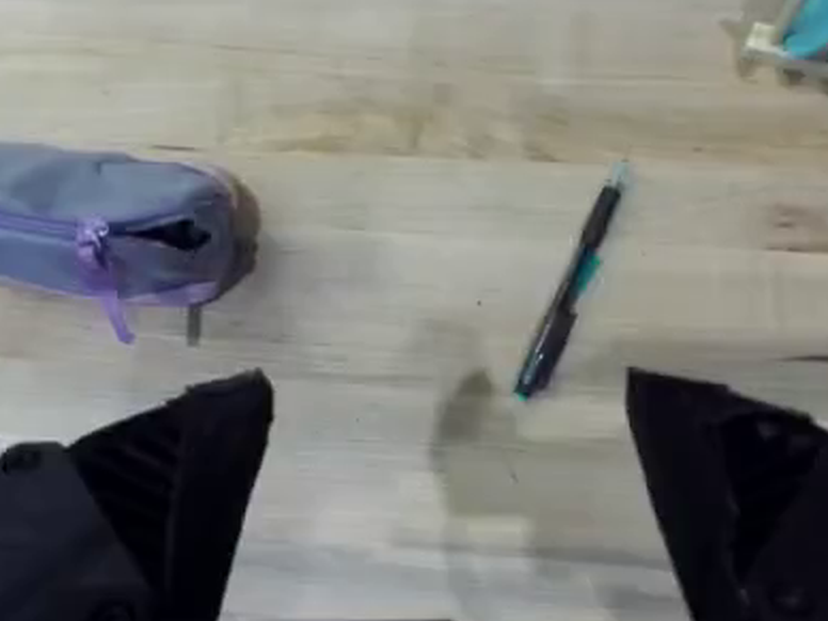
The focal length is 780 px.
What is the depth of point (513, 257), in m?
0.450
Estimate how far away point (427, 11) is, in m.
0.470
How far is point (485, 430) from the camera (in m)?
0.443
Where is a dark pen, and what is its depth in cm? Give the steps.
Position in the image: (572, 278)
Edge pixels: (525, 398), (621, 167)
Size in pixels = √((621 − 525)² + (398 − 167)²) = 250 px
Actual size ≈ 14.3 cm
Distance = focal length × actual size / size in pixels = 780 × 14.3 / 250 = 44.6 cm
